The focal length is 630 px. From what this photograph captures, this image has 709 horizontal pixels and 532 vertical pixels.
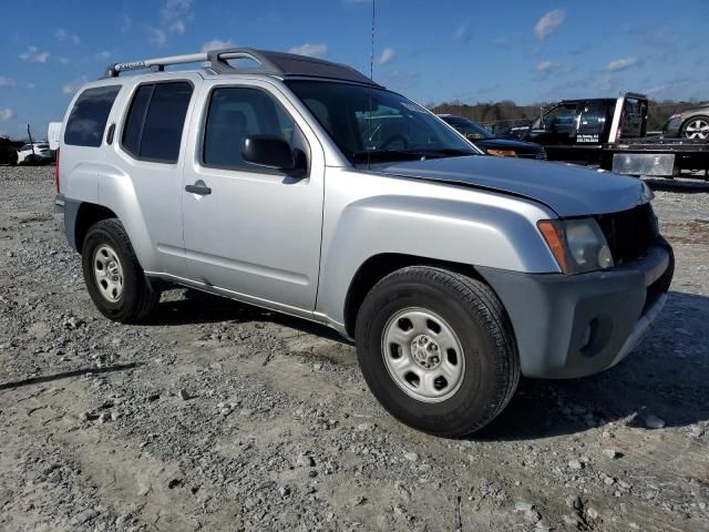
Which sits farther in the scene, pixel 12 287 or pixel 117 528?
pixel 12 287

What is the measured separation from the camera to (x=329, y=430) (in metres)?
3.28

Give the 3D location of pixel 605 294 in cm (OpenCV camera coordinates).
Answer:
(112, 13, 284)

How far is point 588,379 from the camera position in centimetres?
393

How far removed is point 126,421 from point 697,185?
1681cm

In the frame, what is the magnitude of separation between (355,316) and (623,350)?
1404 millimetres

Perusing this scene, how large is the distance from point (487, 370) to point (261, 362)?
180 centimetres

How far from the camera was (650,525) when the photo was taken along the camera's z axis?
251 cm

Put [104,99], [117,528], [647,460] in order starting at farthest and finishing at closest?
[104,99] → [647,460] → [117,528]

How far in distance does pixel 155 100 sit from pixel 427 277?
8.95 ft

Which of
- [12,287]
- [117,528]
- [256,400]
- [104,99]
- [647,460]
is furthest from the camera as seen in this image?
[12,287]

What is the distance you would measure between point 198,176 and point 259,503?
89.4 inches

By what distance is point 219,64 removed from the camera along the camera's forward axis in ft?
14.4

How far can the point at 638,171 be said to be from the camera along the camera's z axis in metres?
14.0

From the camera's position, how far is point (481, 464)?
117 inches

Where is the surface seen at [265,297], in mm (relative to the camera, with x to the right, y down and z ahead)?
(-559, 198, 3975)

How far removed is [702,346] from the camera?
4.45 metres

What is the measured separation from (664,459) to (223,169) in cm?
297

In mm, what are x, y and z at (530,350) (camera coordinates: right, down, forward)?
(790, 381, 2855)

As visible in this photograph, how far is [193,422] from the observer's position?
11.1ft

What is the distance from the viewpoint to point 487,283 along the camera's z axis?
2977 mm

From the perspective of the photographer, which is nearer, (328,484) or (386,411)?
(328,484)
